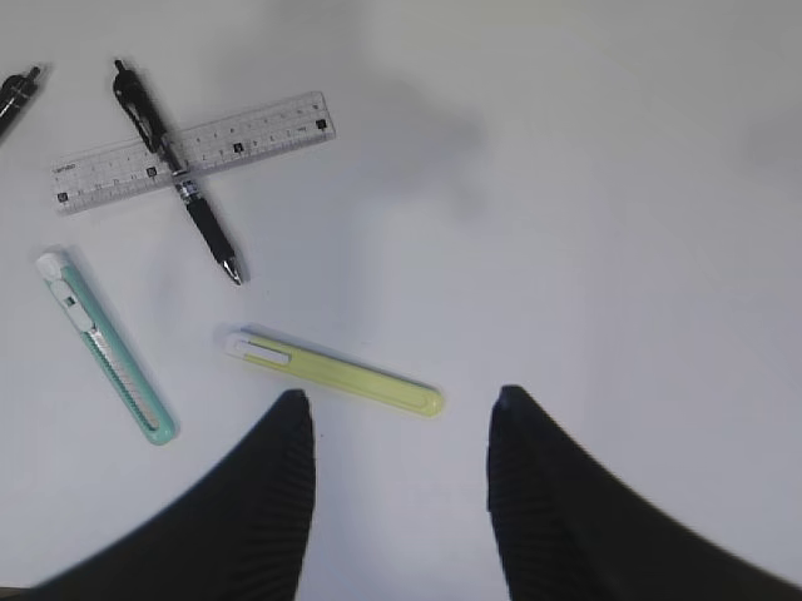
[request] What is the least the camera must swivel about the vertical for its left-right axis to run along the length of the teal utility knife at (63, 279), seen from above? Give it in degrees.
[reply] 59
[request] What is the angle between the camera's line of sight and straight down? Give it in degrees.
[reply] 3
